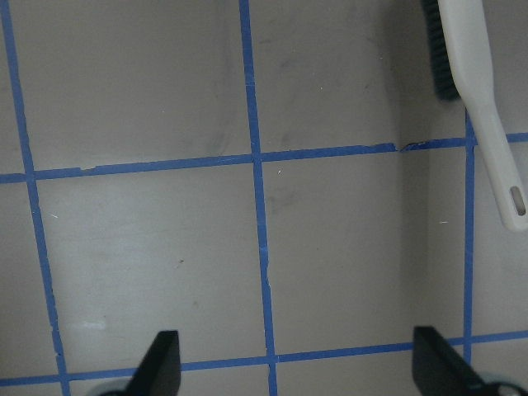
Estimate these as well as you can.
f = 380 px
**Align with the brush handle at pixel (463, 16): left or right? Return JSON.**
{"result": "right"}

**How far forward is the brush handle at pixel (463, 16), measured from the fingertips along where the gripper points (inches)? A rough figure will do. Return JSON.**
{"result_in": 8}

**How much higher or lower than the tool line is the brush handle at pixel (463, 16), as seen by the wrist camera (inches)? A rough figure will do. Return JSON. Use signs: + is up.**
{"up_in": 8}

